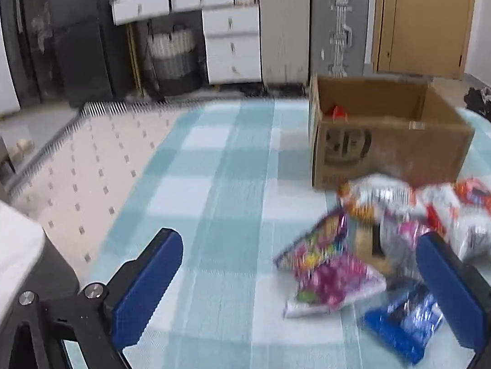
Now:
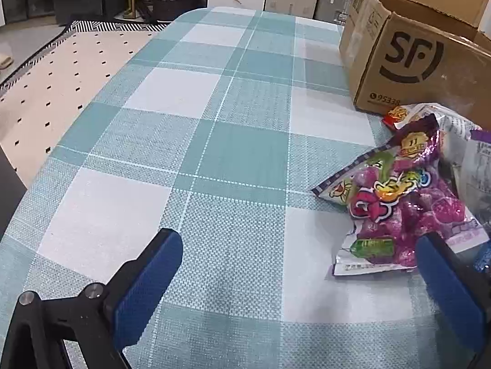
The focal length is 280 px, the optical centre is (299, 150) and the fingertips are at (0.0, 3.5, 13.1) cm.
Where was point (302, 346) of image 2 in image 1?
[264, 359]
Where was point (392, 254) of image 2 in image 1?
[321, 300]
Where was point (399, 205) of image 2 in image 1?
[316, 271]
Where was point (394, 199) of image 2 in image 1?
[312, 268]
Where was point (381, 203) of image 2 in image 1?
[306, 269]
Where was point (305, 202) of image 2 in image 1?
[270, 269]
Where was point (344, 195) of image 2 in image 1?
[290, 264]
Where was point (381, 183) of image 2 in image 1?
[308, 255]
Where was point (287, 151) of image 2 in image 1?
[259, 233]
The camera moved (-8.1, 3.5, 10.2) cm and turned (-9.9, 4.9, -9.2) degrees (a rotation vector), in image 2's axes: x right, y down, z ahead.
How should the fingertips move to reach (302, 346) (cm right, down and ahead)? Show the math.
In image 1: (264, 359)
Lens distortion: too large to triangulate
Depth ≈ 13.2 cm
Right of the camera ≈ 0.1 cm
Down from the camera ≈ 11.3 cm
Offset = (right, down, depth) - fingertips = (0.1, 11.3, 13.2) - (0.0, 3.5, 13.1) = (0.1, 7.8, 0.1) cm
Between the fingers? no
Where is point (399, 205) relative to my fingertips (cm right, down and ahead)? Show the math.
In image 1: (316, 271)
Lens distortion: small
Without the rotation = (316, 271) rotated by (9.9, -4.9, 9.2) degrees = (277, 217)
Disparity in x = 277 - 399 = -122 px
Pixels from centre = 277 - 299 = -22 px
Depth = (focal length × move right - pixels from centre × move ahead) / disparity = (280 × (-8.1) - (-22) × 10.2) / (-122) = (-2268 - (-224.4)) / (-122) = -2043.6 / (-122) = 16.8 cm
Right of the camera ≈ 6.4 cm
Down from the camera ≈ 3.5 cm
Offset = (right, down, depth) - fingertips = (6.4, 3.5, 16.8) - (0.0, 3.5, 13.1) = (6.4, 0.0, 3.7) cm
Between the fingers? no
